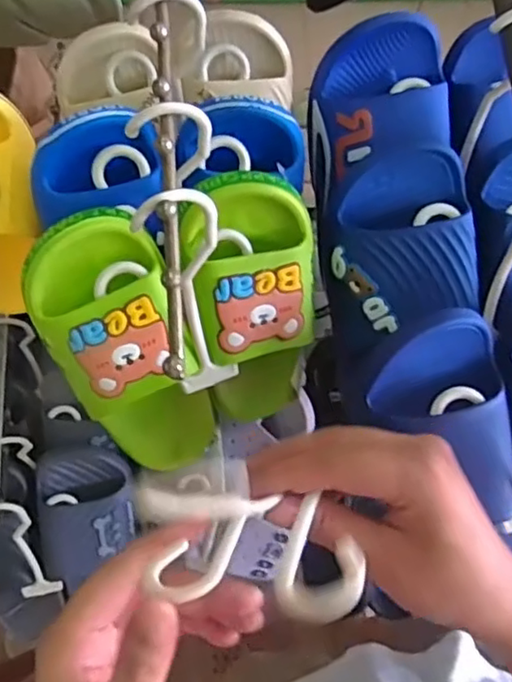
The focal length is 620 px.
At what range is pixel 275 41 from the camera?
0.441 m

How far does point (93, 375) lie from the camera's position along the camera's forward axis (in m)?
0.396

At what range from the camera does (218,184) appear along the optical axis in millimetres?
382

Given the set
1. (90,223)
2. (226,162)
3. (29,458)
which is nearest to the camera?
(90,223)

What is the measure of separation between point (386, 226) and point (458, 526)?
0.686ft

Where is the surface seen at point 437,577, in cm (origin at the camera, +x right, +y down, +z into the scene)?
(8.8, 11.4, 31.0)

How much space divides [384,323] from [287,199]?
0.375 ft

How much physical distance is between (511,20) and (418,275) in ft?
0.545

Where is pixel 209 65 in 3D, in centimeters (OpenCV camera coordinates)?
(-3.5, -20.9, 45.3)

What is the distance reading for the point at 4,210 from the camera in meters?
0.433

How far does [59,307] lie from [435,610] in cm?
27.7

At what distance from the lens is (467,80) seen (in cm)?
46.8

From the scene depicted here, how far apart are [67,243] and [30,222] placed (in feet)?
0.294

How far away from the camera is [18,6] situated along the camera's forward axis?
526 mm

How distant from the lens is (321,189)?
500 mm

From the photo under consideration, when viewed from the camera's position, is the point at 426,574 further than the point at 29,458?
No

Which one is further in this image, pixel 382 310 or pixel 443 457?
pixel 382 310

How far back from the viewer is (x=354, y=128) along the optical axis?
0.461 metres

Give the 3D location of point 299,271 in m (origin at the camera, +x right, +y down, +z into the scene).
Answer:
(0.029, -0.047, 0.410)

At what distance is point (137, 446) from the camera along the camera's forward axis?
0.477 m

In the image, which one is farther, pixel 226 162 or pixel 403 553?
pixel 226 162

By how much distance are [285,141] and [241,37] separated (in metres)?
0.089

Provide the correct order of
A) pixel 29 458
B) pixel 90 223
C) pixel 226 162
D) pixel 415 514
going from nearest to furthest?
pixel 415 514, pixel 90 223, pixel 226 162, pixel 29 458
